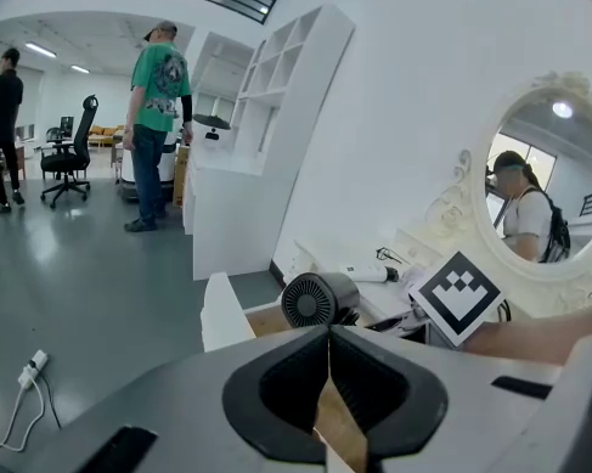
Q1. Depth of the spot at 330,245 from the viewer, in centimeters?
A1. 44.6

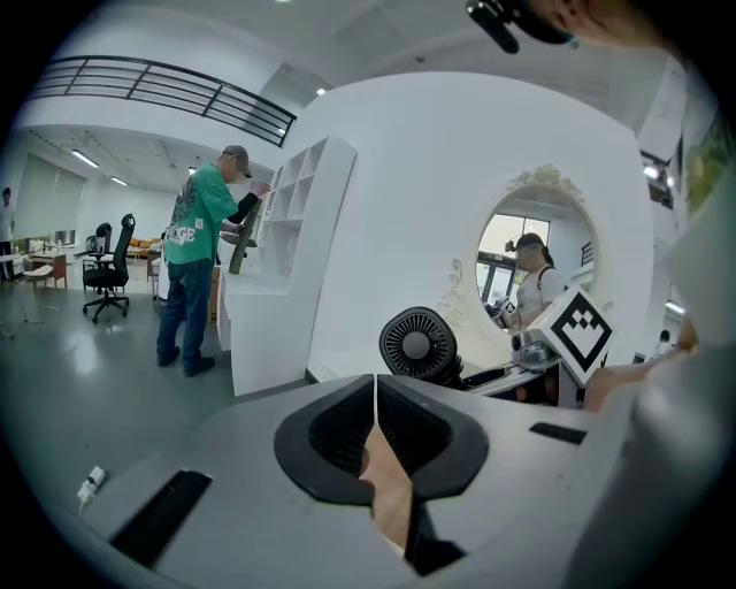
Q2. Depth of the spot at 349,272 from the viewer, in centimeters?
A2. 106.4

